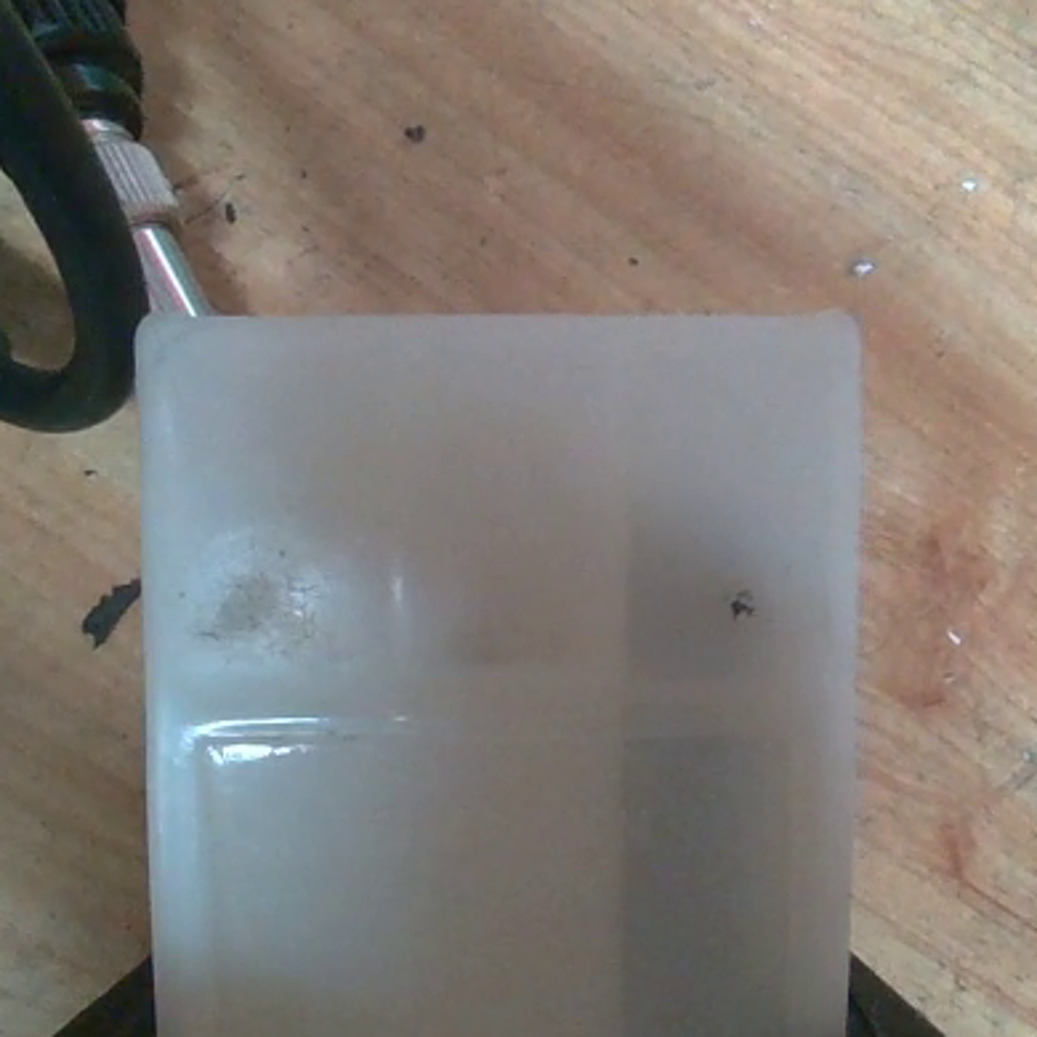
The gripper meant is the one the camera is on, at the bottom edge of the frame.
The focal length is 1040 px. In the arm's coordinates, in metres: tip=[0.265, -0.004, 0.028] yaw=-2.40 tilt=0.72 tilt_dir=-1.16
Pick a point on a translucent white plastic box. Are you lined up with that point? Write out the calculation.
Translucent white plastic box: pixel (495, 642)
Where the gripper would land if lowered straight down: (507, 991)
Offset right in the picture ≈ -0.010 m
Offset up in the picture ≈ 0.025 m
Picture right, in the arm's axes = (cos(yaw), sin(yaw)) = (cos(-2.40), sin(-2.40)) = (-0.737, -0.675)
Picture up, in the arm's axes = (-sin(yaw), cos(yaw)) = (0.675, -0.737)
Move = offset right · picture right + offset up · picture up = -0.010 · (-0.737, -0.675) + 0.025 · (0.675, -0.737) = (0.024, -0.012) m
New position = tip + move = (0.265, -0.004) + (0.024, -0.012) = (0.289, -0.016) m
Distance to move = √(0.024² + (-0.012)²) = 0.027 m
Lined up (within 0.02 m)? 0.027 ≥ 0.02, so no
